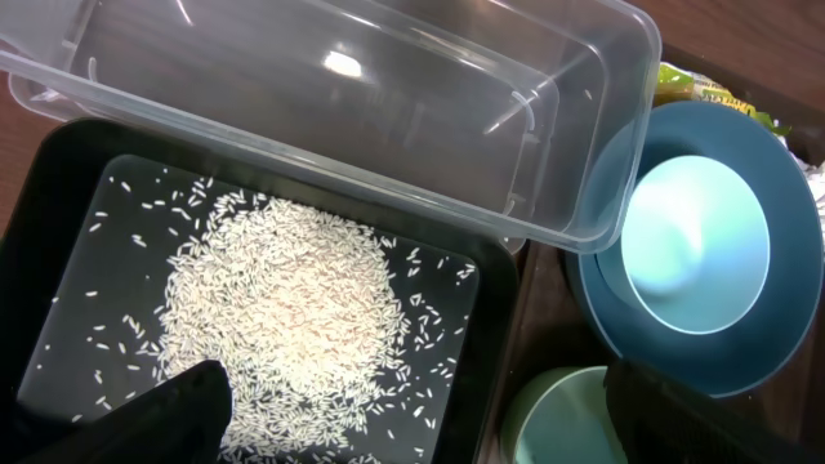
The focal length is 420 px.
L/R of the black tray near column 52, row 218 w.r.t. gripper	left
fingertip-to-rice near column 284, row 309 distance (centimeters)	18.7
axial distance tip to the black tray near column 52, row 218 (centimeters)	13.9
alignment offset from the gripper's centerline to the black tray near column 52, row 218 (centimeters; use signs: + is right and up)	(-20.2, -2.2)
